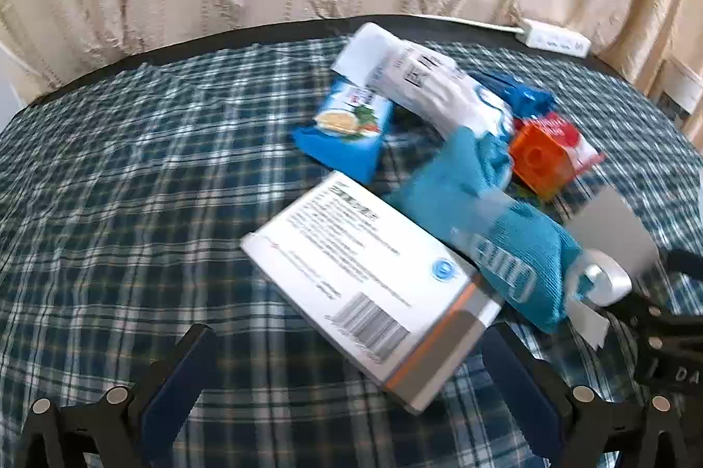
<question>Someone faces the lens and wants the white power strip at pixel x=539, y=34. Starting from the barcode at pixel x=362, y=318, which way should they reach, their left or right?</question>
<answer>left</answer>
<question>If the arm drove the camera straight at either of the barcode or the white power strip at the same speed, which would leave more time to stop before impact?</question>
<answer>the white power strip</answer>
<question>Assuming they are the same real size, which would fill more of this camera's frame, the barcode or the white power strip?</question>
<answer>the barcode</answer>
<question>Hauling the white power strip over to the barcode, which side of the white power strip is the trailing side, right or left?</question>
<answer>right</answer>
